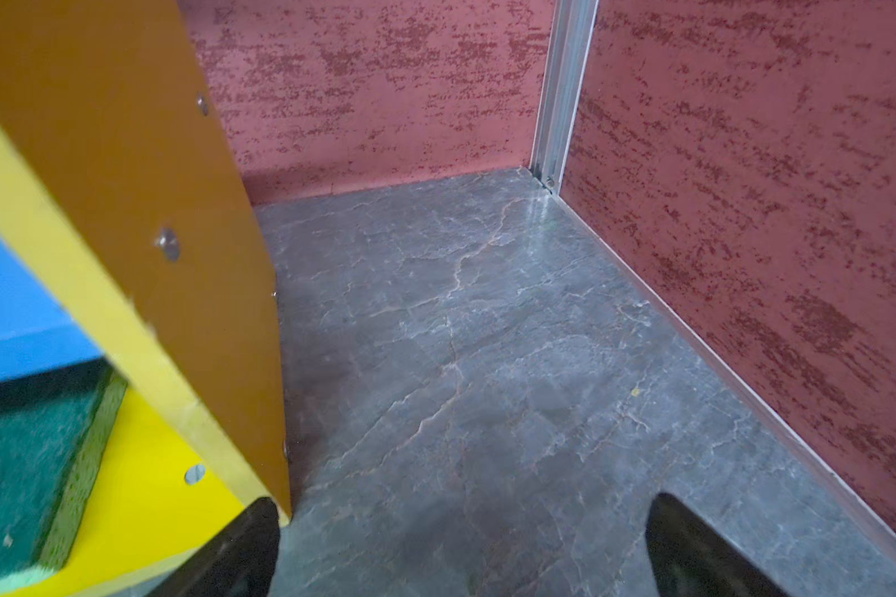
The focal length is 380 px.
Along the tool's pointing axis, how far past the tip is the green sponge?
2.9 inches
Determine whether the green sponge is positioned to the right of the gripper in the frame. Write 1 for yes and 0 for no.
0
